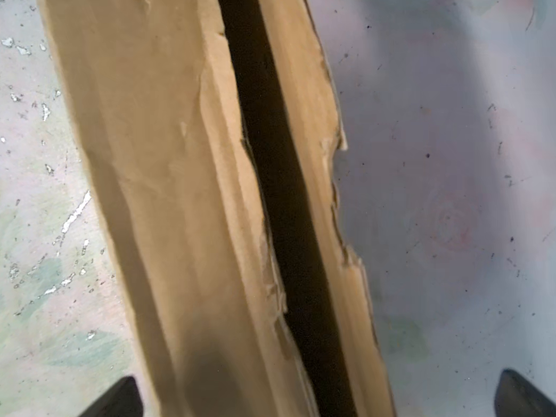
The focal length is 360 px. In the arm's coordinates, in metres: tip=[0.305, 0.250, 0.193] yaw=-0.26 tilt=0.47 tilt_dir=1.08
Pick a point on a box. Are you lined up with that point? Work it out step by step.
Box: at (191, 66)
Where the gripper would land: (300, 352)
Error right in the image ≈ -0.033 m
Error up in the image ≈ 0.085 m
Image right, in the arm's axes = (cos(yaw), sin(yaw)) = (cos(-0.26), sin(-0.26)) = (0.966, -0.257)
Image up, in the arm's axes = (-sin(yaw), cos(yaw)) = (0.257, 0.966)
Move = error right × image right + error up × image up = -0.033 × (0.966, -0.257) + 0.085 × (0.257, 0.966) = (-0.010, 0.091) m
New position = tip + move = (0.305, 0.250) + (-0.010, 0.091) = (0.295, 0.341) m
Distance to move = √((-0.010)² + 0.091²) = 0.092 m
Lined up (within 0.02 m)? 0.092 ≥ 0.02, so no
